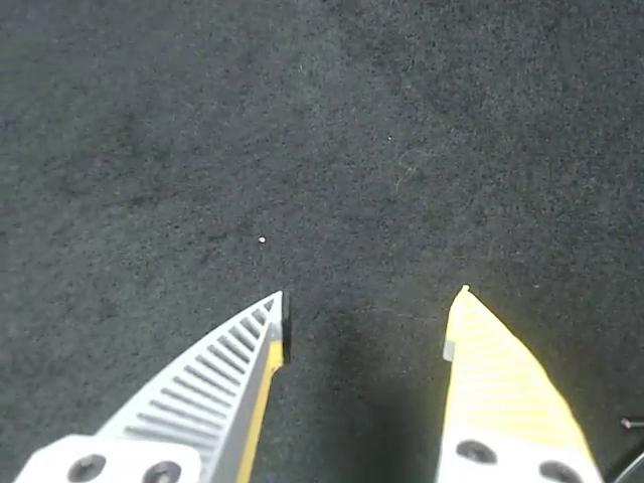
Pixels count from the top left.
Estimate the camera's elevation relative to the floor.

167 millimeters

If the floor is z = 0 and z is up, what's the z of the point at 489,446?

92 millimeters

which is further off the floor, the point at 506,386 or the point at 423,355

the point at 506,386

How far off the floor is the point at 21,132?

0 millimeters

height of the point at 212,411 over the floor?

75 millimeters

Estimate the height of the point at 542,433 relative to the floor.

87 millimeters

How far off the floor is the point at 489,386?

74 millimeters

